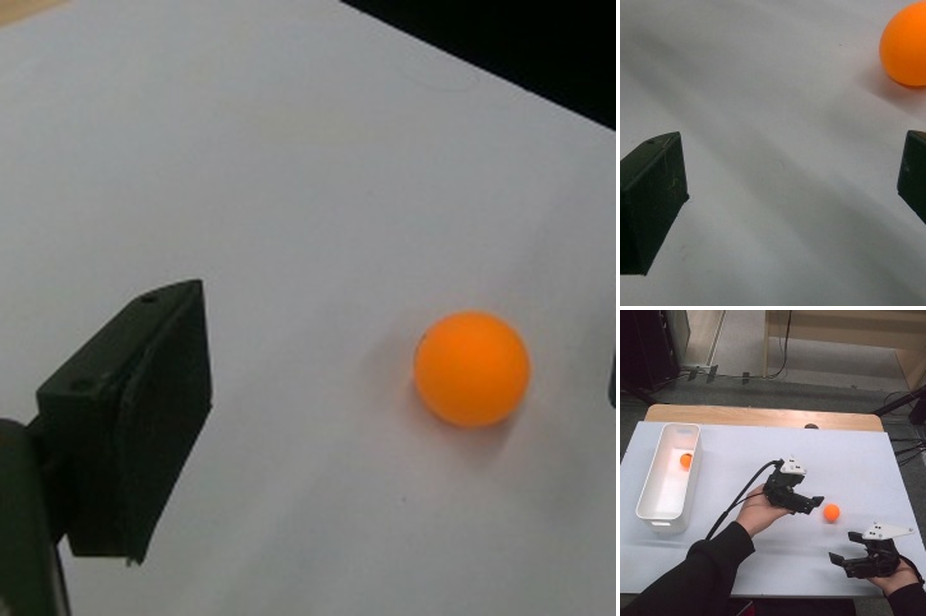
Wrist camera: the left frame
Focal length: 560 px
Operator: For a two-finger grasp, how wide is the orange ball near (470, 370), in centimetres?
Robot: I'd estimate 3.9 centimetres.
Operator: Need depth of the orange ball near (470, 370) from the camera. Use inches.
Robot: The orange ball near (470, 370) sits about 7.1 inches away.
